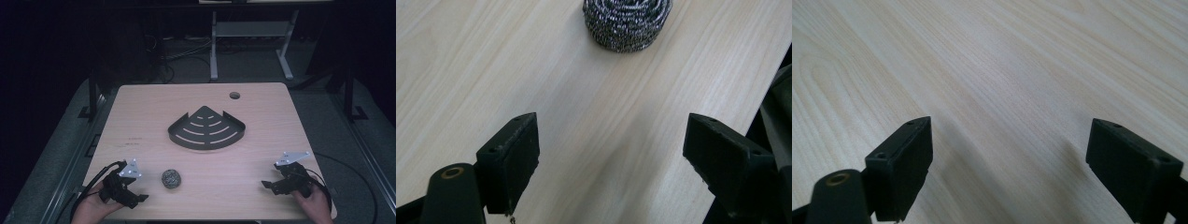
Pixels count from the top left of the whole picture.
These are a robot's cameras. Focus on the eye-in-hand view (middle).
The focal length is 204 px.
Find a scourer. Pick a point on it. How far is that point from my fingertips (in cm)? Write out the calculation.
Where the fingertips would meet: at (611, 125), depth ≈ 11.4 cm
Scourer: at (627, 23), depth ≈ 12.1 cm
Ahead = object depth - fingertip depth = 12.1 - 11.4 = 0.7 cm
Right of the fingertips ≈ 1.0 cm
Down from the fingertips ≈ -6.0 cm
Straight-line distance = √(ahead² + right² + down²) = √(0.7² + 1.0² + (-6.0)²) = 6.1 cm
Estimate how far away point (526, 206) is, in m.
0.142
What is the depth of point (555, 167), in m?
0.145
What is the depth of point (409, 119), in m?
0.155
